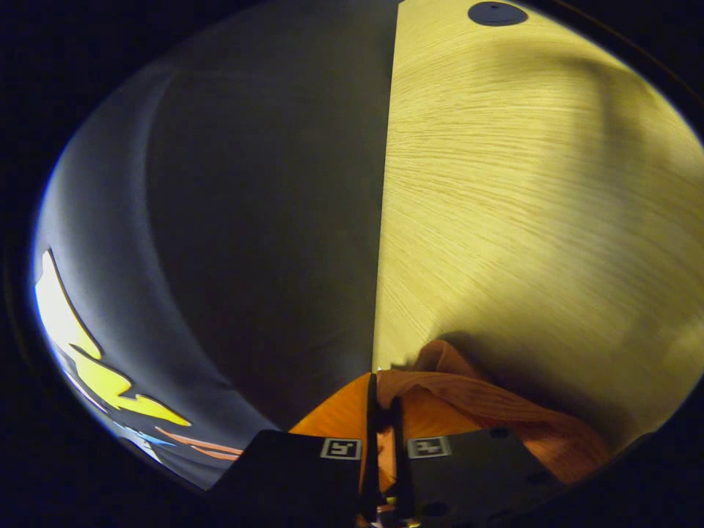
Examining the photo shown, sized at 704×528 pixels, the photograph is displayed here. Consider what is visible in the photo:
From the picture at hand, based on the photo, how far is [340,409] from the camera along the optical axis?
0.09 metres

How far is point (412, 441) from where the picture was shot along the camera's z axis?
56mm

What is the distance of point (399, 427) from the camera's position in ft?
0.24

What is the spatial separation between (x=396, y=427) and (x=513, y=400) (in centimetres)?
5.1

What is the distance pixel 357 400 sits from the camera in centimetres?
9.9

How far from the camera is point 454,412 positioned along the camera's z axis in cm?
7.6

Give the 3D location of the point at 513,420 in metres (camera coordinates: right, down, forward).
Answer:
(0.061, 0.071, 0.056)

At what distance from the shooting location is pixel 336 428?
2.87 inches

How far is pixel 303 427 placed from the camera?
2.89 inches

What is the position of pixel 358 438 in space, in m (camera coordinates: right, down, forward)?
(-0.001, 0.071, 0.063)

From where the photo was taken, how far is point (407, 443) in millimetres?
57

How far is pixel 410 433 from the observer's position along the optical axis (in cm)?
6.6

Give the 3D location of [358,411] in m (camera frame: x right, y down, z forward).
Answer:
(0.001, 0.076, 0.087)
